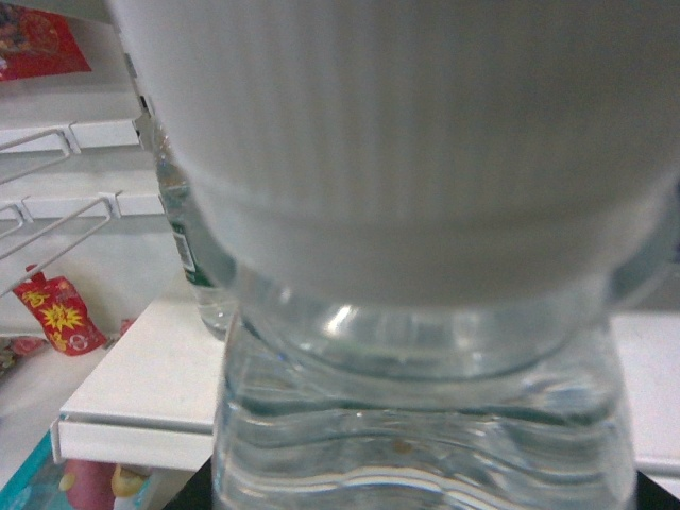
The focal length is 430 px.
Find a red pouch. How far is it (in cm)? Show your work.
Pixel: (53, 300)
Opposite edges: (34, 276), (88, 351)
Apparent size = sqrt((88 - 34)^2 + (351 - 276)^2) = 92 px
Physical size ≈ 15.7 cm
Depth = focal length * physical size / apparent size = 430 * 15.7 / 92 = 73.4 cm
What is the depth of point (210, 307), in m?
0.345
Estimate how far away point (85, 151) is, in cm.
57.7
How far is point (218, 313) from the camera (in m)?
0.348
